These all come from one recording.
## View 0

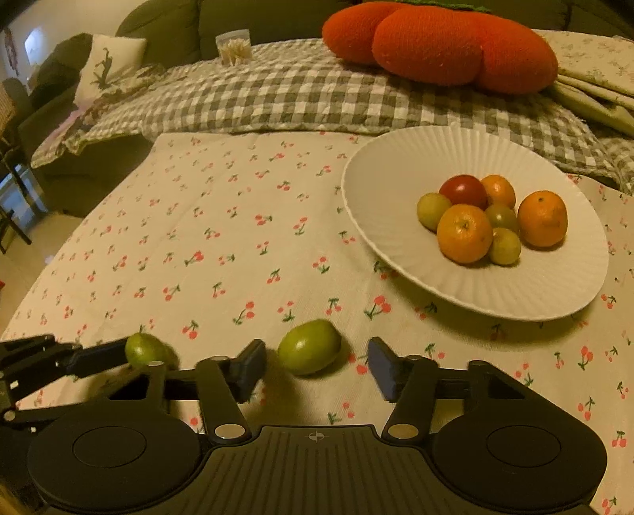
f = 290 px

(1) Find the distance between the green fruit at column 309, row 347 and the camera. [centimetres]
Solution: 14.4cm.
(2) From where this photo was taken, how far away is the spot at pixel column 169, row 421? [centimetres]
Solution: 5.6cm.
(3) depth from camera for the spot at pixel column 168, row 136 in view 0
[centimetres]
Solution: 37.7cm.
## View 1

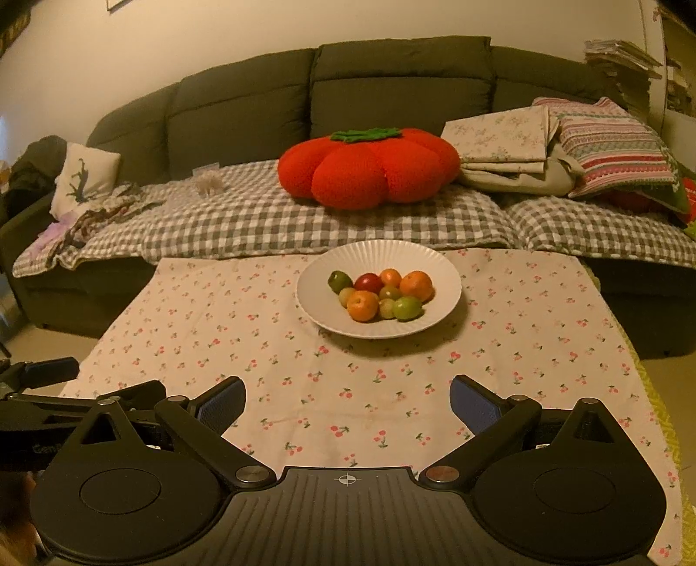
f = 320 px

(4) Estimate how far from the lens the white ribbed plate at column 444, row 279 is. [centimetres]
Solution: 40.9cm.
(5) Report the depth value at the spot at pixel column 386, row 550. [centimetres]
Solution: 3.9cm.
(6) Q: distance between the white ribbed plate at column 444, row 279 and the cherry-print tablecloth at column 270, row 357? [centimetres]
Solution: 23.9cm.
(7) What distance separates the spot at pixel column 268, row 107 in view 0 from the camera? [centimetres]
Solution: 33.3cm.
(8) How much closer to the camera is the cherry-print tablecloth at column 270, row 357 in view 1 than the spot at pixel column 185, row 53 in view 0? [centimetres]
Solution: 39.1cm.
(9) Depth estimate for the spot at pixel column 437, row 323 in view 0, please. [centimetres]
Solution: 16.5cm.
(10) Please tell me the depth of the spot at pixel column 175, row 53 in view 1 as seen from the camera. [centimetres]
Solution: 94.3cm.
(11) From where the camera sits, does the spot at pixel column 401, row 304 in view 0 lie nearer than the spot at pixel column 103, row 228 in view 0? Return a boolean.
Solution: True
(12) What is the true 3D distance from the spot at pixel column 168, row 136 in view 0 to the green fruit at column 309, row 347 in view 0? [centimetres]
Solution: 40.9cm.
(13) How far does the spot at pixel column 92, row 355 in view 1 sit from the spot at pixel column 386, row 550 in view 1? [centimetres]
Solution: 54.5cm.
